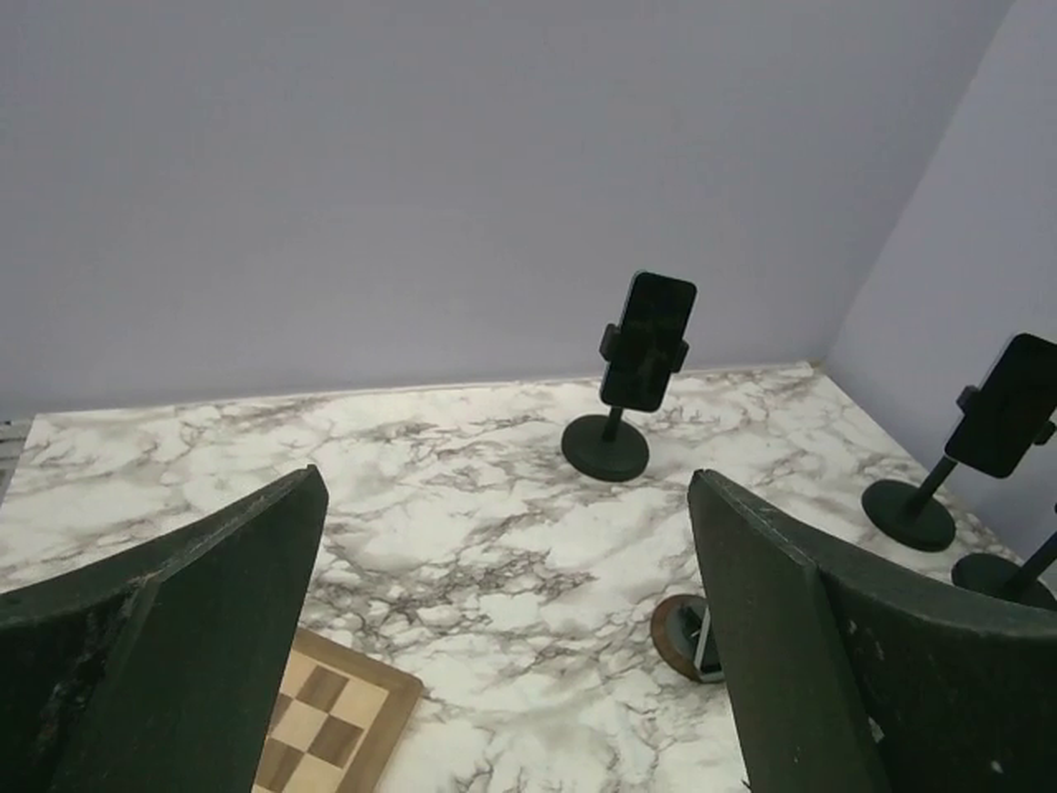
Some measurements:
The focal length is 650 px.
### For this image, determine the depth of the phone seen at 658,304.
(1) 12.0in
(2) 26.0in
2

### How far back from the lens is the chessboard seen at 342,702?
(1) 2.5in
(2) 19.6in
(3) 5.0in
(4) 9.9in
2

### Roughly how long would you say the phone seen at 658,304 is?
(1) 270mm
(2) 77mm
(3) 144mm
3

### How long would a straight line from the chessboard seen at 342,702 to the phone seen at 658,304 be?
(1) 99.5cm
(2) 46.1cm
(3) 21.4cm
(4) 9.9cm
2

